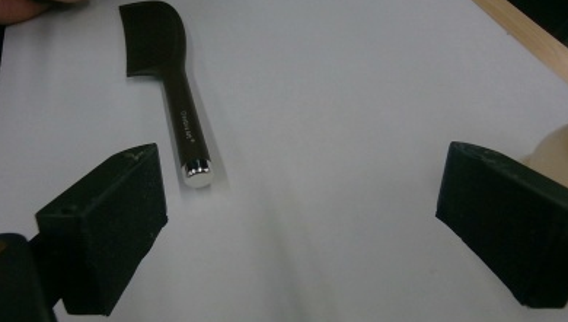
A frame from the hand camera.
(1) what depth is the spot at column 551, row 66 at
Report lengths in cm.
Solution: 33.5 cm
(2) which is deeper the spot at column 150, row 31 or the spot at column 354, row 223
Solution: The spot at column 150, row 31
(3) Based on this photo, what's the distance between the spot at column 551, row 66 and the spot at column 354, row 223? Report lengths in cm.
Solution: 30.3 cm
(4) Distance between the spot at column 108, row 110 and the spot at column 35, row 51 please
Report lengths in cm.
Solution: 9.3 cm
(5) What's the depth of the spot at column 32, row 29 in this frame? Report lengths in cm.
Solution: 26.8 cm
